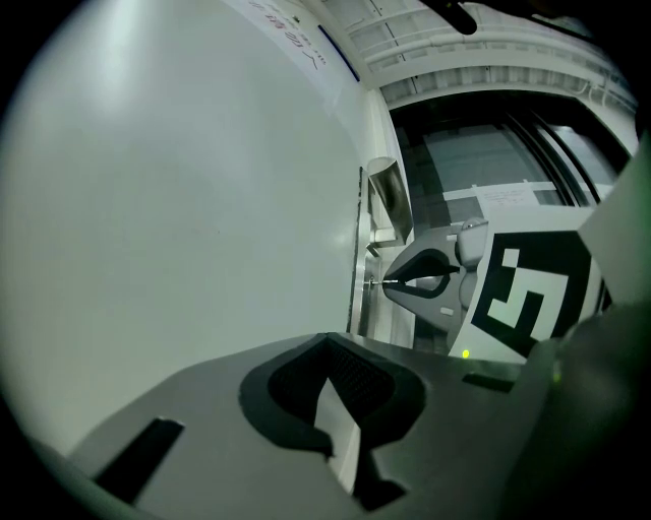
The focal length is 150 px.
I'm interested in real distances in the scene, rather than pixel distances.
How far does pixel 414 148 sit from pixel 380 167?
1114 mm

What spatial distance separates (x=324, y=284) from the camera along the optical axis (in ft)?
0.47

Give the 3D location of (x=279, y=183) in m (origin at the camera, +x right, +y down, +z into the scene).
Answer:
(-0.036, -0.057, 0.105)

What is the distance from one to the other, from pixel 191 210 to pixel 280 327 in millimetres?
87

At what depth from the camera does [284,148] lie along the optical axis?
4.28 inches

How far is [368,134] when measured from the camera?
346 millimetres

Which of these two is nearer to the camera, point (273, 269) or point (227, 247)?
point (227, 247)

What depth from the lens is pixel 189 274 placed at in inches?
2.23

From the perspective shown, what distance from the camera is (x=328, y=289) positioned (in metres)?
0.15

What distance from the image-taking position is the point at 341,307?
16.3 cm

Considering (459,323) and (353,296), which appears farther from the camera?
(353,296)

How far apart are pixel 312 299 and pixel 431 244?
13.0cm

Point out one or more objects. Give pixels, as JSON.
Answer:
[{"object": "door", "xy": [184, 204]}]

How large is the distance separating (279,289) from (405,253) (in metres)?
0.15

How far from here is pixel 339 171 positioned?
0.18 metres

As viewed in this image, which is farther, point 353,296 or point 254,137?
point 353,296

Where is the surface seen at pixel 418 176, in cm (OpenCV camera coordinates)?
(49.3, -45.1, 69.5)

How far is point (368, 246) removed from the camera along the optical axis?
19.9 cm
